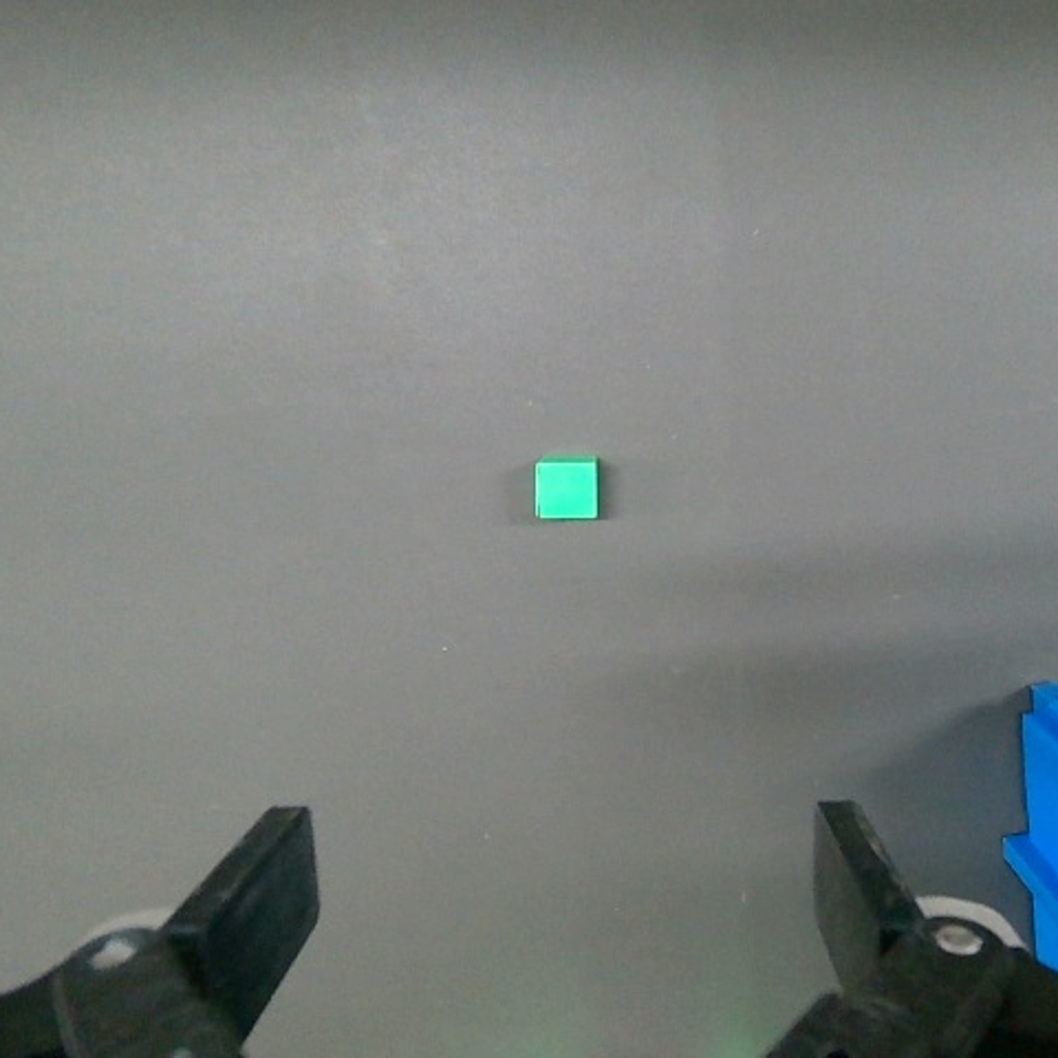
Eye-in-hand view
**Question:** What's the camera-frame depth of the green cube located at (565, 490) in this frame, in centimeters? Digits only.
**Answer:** 54.3

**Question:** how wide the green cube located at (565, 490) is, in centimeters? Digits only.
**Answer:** 4.3

